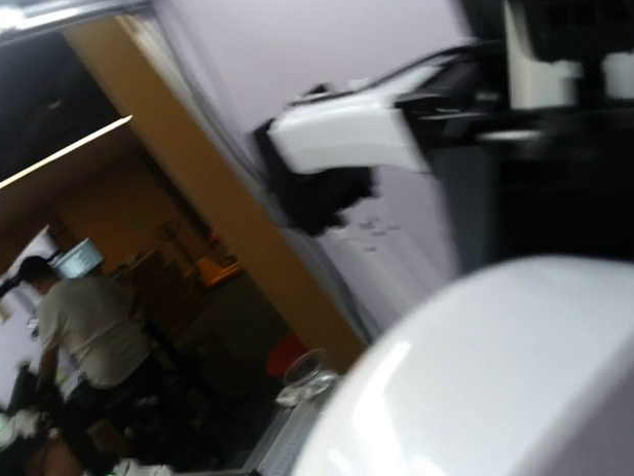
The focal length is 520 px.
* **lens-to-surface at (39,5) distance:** 1.9 feet
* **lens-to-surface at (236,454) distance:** 7.6 feet
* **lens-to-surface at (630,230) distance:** 0.5 feet
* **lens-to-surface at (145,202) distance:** 13.9 feet
